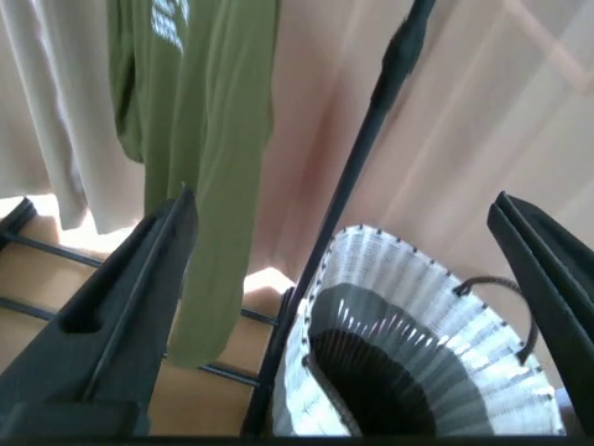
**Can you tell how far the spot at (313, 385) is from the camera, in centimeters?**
about 51.9 centimeters

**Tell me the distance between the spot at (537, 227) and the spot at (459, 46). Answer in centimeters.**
about 52.4 centimeters

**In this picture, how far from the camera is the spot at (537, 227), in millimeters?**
about 156 millimeters

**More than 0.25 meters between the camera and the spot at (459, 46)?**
yes

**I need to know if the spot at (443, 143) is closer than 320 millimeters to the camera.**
no

